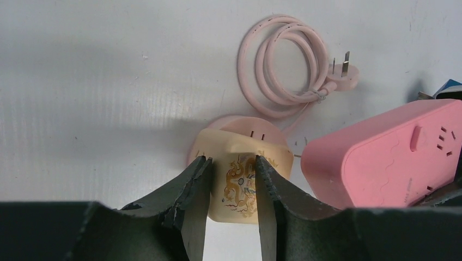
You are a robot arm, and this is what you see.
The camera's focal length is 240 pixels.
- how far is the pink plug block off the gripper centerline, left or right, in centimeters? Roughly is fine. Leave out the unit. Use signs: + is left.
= -9
